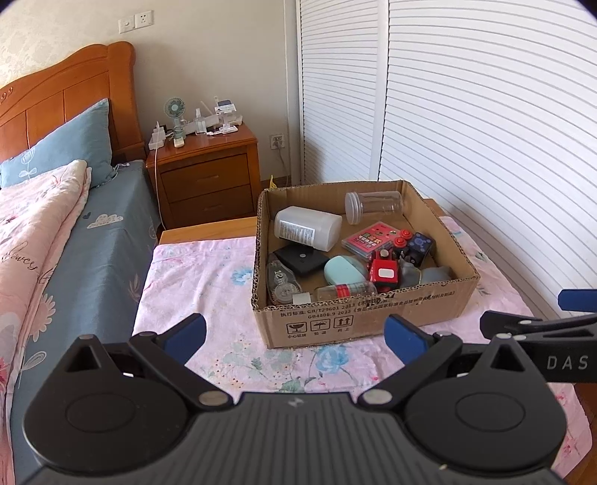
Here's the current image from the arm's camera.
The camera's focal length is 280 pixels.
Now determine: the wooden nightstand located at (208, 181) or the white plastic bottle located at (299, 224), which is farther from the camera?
The wooden nightstand.
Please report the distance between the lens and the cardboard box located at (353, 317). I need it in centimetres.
27.1 cm.
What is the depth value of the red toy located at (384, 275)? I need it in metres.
0.297 m.
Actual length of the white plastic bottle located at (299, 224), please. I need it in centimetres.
9.1 cm.
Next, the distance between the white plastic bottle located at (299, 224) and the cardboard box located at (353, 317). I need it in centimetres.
15.7 cm.
